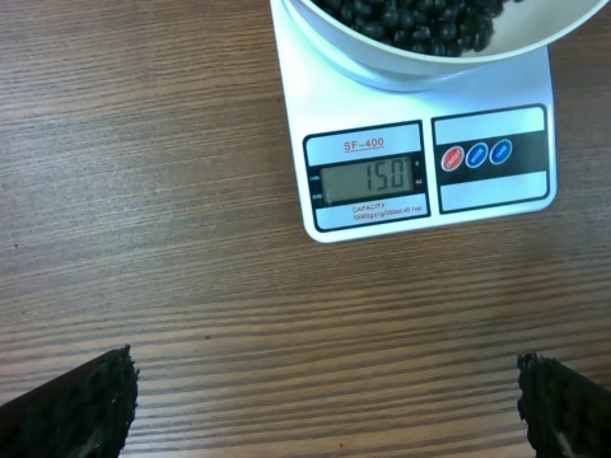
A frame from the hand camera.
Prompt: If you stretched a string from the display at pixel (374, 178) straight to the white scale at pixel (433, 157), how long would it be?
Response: approx 3.6 centimetres

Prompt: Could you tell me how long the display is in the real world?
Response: 5.2 centimetres.

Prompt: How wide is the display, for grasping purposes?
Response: Something like 2.1 centimetres.

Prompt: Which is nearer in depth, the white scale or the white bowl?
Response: Looks like the white bowl.

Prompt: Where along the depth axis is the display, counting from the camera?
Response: Estimated at 23.6 centimetres.

